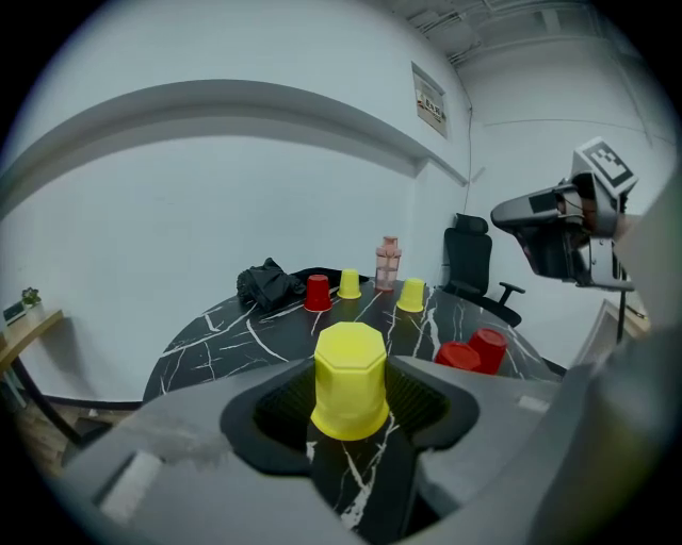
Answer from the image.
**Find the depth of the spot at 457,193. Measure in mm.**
about 1135 millimeters

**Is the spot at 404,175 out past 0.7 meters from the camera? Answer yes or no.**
yes

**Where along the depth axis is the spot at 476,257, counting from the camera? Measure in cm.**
about 112.7 centimeters

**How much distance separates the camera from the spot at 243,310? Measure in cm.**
about 36.0 centimeters

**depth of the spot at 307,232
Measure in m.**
about 0.721 meters

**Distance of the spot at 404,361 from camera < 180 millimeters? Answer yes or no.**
yes

